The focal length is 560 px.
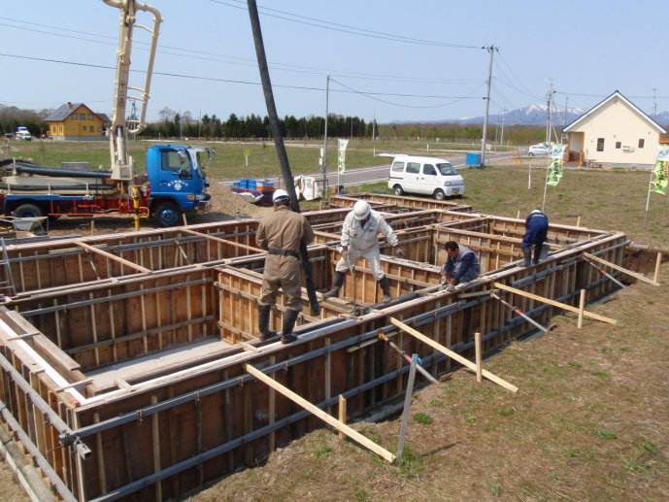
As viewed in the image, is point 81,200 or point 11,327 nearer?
point 11,327

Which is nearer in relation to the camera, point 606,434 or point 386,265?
point 606,434

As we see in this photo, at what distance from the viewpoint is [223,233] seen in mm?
13065

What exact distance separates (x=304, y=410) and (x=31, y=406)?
9.43ft

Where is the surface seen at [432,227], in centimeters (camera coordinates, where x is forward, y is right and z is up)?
(1402, 244, 58)

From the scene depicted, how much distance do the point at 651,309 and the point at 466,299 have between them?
4600 millimetres

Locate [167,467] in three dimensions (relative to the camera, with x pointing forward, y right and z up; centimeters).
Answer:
(547, -162, -211)

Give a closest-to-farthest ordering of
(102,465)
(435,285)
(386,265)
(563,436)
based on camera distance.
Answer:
(102,465)
(563,436)
(435,285)
(386,265)

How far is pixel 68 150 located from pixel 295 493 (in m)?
52.5

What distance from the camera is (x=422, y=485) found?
201 inches

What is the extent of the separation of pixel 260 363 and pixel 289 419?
790 mm

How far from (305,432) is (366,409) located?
1.04 metres

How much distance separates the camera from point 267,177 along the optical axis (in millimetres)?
34847

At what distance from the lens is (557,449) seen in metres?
5.84

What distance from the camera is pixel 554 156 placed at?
62.9 ft

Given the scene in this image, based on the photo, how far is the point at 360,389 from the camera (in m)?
7.12

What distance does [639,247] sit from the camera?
49.0 ft

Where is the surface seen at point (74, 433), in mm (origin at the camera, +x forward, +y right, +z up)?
(4721, -2182, -1530)

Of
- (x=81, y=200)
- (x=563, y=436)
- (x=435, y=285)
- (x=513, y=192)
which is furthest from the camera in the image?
(x=513, y=192)

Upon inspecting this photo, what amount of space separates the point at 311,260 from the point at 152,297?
324cm

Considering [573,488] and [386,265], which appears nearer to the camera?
[573,488]

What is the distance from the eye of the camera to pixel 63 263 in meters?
10.4

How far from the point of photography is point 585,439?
19.8 ft
